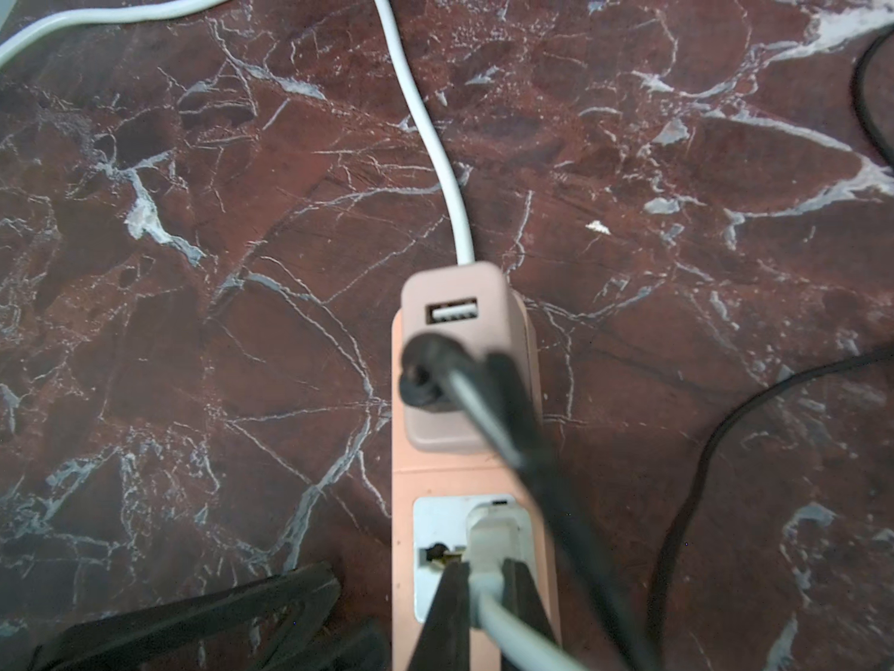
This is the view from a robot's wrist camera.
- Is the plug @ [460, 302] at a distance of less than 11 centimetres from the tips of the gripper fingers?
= Yes
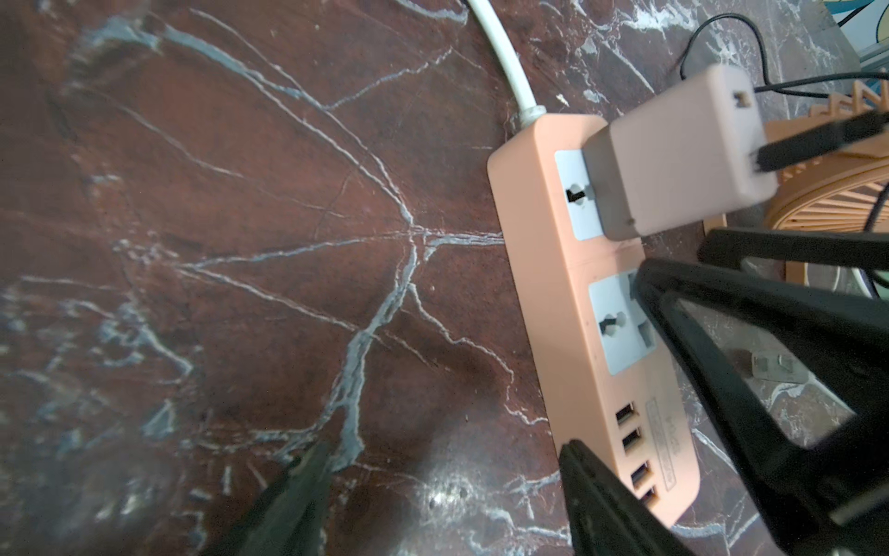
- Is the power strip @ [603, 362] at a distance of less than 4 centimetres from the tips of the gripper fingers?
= No
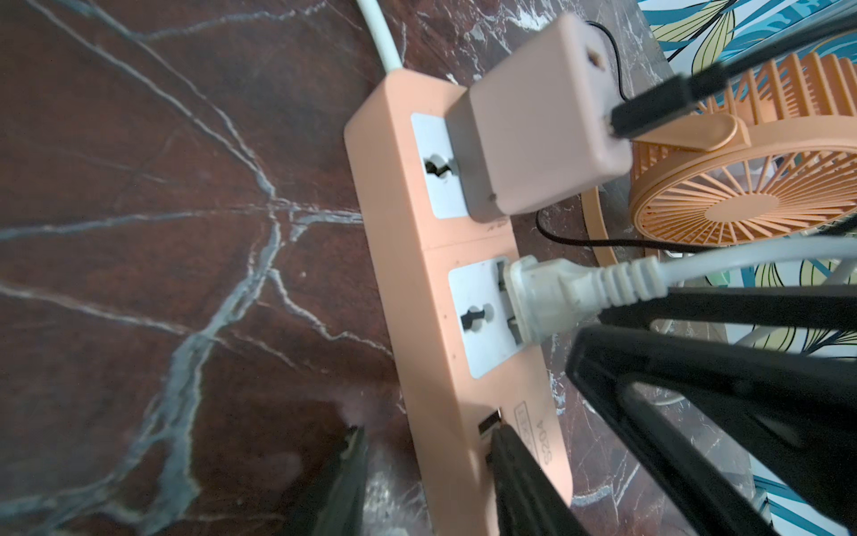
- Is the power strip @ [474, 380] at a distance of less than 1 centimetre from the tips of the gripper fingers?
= No
